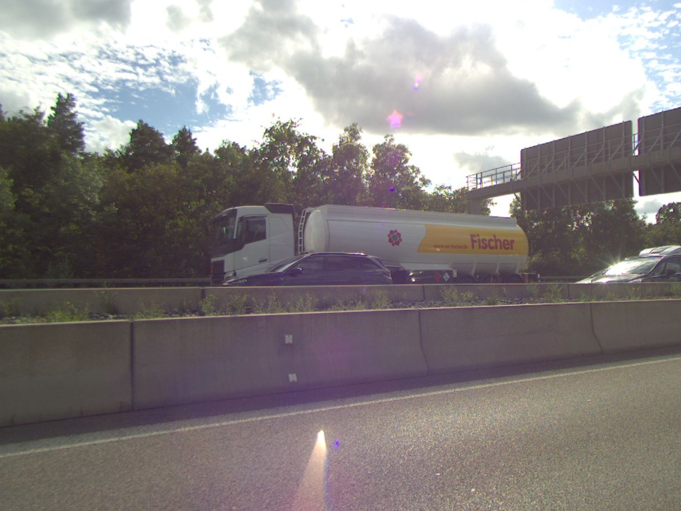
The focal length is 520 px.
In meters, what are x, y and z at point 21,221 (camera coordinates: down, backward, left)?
(-1.75, -29.16, 17.16)

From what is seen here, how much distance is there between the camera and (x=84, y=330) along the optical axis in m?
5.13

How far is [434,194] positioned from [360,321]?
66.5 m

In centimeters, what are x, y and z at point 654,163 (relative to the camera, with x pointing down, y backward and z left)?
(-478, -2702, -1698)

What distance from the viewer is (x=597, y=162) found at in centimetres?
2887

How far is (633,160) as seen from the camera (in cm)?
2694

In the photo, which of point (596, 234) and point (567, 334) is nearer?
point (567, 334)

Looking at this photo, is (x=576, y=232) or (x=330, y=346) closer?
(x=330, y=346)

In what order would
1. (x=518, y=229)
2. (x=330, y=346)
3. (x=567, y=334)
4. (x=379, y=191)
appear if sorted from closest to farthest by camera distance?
1. (x=330, y=346)
2. (x=567, y=334)
3. (x=518, y=229)
4. (x=379, y=191)

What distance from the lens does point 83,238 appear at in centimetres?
3100

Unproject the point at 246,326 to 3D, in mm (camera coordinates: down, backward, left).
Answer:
(754, -5851, 1037)

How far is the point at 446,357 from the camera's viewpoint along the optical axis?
6.90 m

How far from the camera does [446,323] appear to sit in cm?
711

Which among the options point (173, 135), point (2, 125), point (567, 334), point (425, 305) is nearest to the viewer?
point (425, 305)

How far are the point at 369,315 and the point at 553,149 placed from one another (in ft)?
95.5

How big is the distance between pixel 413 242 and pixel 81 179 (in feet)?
70.1

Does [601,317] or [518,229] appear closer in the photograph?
[601,317]

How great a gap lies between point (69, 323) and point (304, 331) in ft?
7.81

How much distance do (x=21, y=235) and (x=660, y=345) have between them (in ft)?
103

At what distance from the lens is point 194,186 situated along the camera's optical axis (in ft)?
120

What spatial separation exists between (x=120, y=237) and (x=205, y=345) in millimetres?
28056

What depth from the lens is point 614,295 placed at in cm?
988

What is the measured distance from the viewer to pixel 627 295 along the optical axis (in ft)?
31.1
